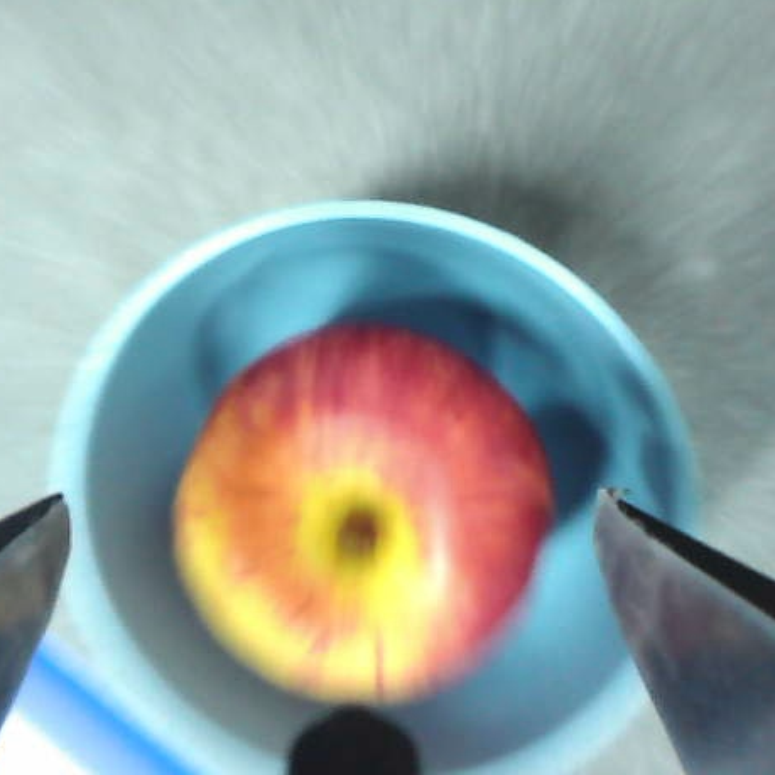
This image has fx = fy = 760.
Q: A person faces the camera. To push the blue strip toward the apple, which way should they slide it, their left or right?
A. left
B. right
A: A
Q: Suppose the image were accidentally flipped left-to-right. On which side of centre would the blue strip then be, right or left?
A. right
B. left
A: A
Q: If the camera's view of one object were obstructed by the other after lining them up, which would be doing the obstructing, the blue strip or the apple?
A. the apple
B. the blue strip
A: A
